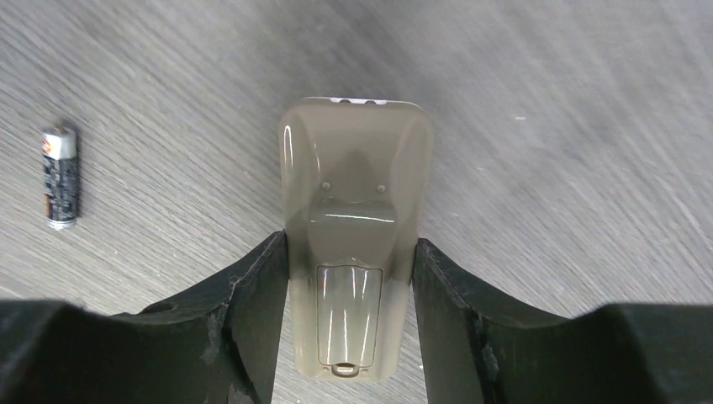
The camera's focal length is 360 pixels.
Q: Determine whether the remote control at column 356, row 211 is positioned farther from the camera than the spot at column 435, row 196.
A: no
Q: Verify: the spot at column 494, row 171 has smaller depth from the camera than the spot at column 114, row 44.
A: no
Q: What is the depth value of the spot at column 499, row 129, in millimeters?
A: 150 millimeters
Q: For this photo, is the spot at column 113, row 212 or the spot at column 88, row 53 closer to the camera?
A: the spot at column 88, row 53
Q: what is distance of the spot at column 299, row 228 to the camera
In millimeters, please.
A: 131 millimeters
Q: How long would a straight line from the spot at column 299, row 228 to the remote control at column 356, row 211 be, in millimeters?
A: 22 millimeters
